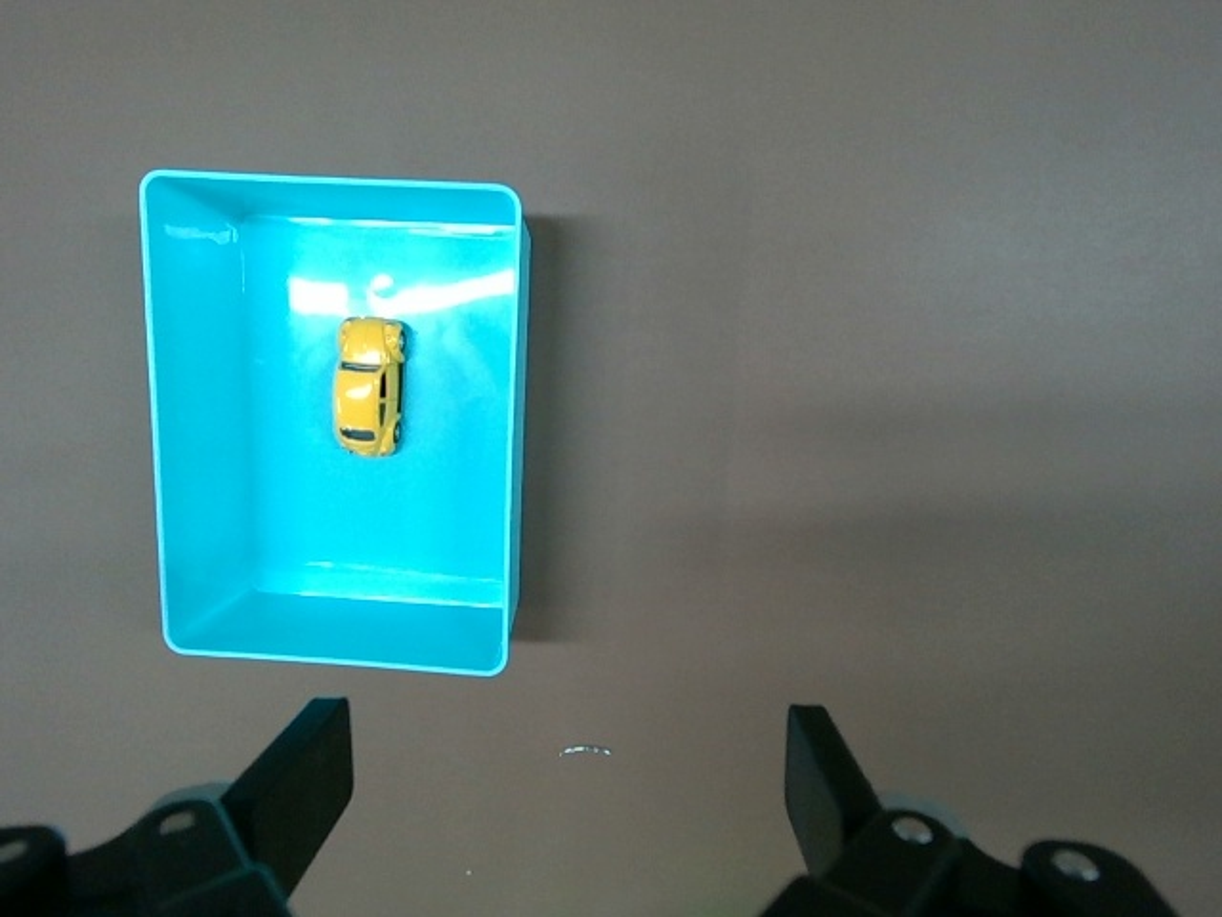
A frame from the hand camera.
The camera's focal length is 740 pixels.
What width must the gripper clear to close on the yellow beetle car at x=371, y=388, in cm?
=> Around 4.7 centimeters
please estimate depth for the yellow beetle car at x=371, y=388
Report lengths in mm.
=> Around 535 millimeters
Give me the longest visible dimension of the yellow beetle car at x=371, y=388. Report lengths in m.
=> Around 0.102 meters
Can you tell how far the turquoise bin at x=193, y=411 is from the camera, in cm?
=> Around 51.4 centimeters
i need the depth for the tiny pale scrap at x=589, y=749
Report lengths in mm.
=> Around 622 millimeters
